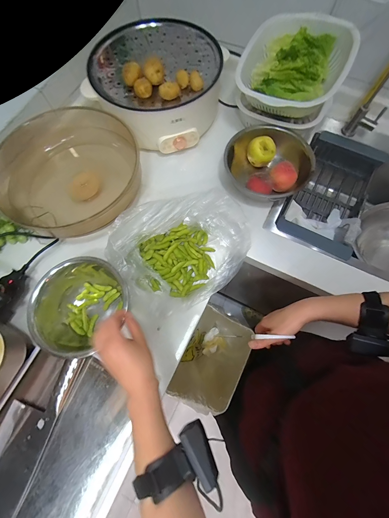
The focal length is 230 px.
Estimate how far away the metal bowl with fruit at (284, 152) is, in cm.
61.6
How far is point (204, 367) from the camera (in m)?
0.608
